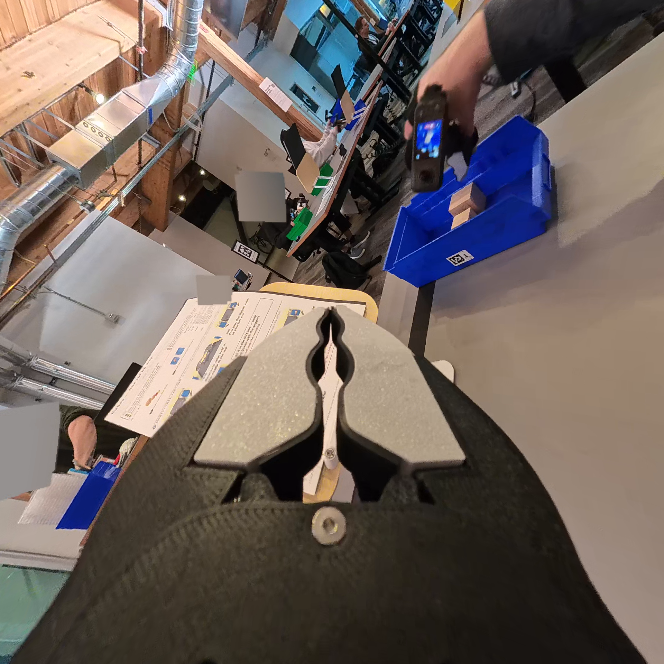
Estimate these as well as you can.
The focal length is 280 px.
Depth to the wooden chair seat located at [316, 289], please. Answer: I'd estimate 50.3 centimeters.
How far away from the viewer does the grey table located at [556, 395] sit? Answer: Roughly 33.1 centimeters.
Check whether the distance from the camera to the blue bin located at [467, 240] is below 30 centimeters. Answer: nope
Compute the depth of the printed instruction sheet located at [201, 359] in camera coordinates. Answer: I'd say 47.9 centimeters.
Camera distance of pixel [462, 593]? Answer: Around 4.2 centimeters.
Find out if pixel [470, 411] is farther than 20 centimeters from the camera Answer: nope
